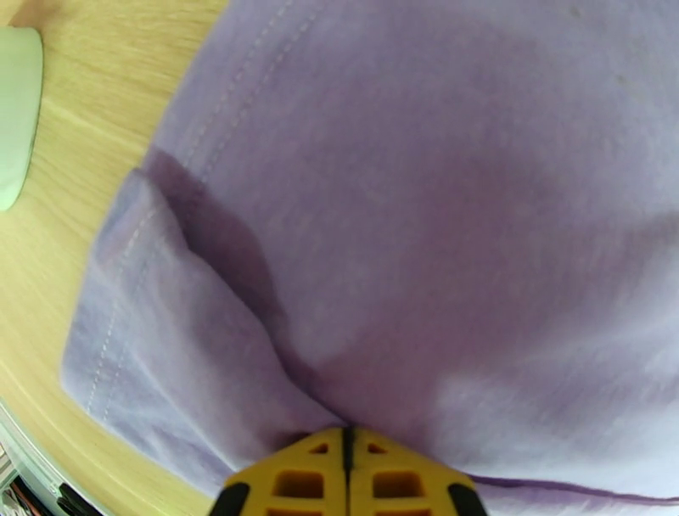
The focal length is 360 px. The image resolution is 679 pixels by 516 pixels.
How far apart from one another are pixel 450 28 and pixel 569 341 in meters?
0.078

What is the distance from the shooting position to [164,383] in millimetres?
87

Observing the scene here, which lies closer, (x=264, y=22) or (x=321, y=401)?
(x=264, y=22)

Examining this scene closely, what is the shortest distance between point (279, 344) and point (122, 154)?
6.8 cm

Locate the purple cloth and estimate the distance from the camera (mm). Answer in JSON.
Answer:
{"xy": [424, 212], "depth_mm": 72}

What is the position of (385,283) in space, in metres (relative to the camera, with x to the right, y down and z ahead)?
(0.009, 0.004, 0.078)

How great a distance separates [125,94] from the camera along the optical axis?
7.5 cm

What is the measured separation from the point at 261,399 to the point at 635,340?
10.2 cm

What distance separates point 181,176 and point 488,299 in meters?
0.078

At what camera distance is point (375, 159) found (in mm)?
70

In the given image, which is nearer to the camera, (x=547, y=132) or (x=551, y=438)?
(x=547, y=132)

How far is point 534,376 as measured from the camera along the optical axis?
78mm

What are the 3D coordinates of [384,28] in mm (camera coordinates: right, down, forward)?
(8, -49, 61)

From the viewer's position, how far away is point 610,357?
0.239ft

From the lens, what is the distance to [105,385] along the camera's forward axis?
104mm

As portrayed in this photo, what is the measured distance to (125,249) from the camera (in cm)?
8.1

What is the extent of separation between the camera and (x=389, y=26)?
6.1 centimetres

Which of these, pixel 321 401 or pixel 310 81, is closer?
pixel 310 81
